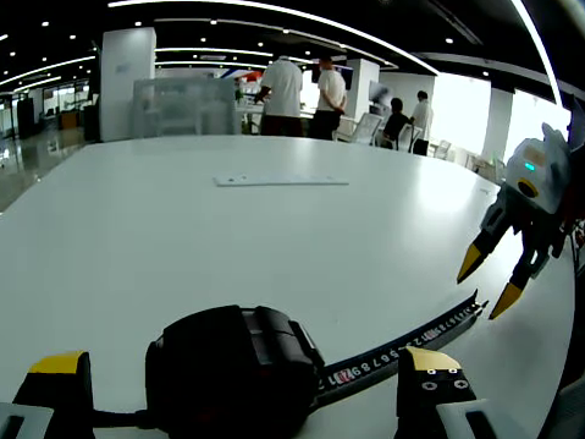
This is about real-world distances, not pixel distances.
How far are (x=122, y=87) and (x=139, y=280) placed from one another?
5.092 meters

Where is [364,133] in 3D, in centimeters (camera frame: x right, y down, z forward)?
(102.2, -118.0, 337.7)

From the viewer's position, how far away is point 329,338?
0.630 feet

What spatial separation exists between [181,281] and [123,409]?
0.134 metres

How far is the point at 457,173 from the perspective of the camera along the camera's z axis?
1037mm

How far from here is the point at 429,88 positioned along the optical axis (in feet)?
17.734

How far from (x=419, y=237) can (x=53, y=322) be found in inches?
18.65

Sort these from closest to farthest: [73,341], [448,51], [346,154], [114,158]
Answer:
[73,341] < [114,158] < [346,154] < [448,51]

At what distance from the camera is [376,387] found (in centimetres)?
15.4

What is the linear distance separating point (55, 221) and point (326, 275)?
0.389 metres

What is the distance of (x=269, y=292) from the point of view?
0.231 meters

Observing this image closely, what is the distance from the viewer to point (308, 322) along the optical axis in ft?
0.673

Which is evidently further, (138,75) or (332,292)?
(138,75)

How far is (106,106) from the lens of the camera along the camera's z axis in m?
3.542

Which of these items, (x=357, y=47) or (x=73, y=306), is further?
(x=357, y=47)

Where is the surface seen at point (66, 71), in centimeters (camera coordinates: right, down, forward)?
(-509.3, -360.7, 354.2)

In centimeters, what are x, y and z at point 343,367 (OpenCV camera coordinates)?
(3.9, 10.4, 16.1)

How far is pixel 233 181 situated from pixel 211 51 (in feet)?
21.564

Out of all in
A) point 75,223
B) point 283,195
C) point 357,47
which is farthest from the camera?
point 357,47

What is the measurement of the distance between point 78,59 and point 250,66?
4.220 metres

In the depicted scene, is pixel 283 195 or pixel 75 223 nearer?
pixel 75 223

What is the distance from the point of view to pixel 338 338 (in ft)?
0.633

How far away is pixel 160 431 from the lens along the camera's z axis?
0.100 m
